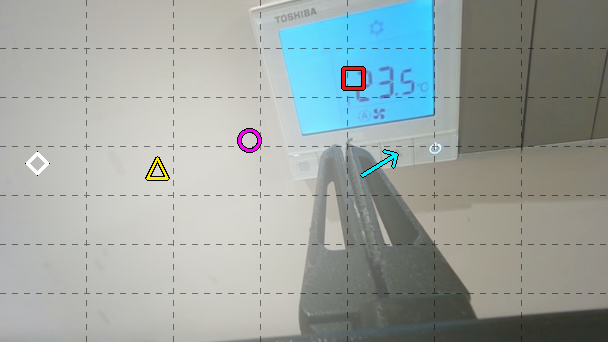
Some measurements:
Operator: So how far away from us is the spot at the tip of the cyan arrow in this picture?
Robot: 14.6 centimeters
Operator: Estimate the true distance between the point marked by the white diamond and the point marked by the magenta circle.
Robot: 13.7 centimeters
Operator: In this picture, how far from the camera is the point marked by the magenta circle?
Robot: 16.8 centimeters
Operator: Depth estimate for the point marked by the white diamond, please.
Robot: 18.9 centimeters
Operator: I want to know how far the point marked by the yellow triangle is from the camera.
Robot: 18.2 centimeters
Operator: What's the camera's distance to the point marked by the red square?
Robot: 13.4 centimeters
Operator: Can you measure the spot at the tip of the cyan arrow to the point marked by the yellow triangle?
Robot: 13.6 centimeters
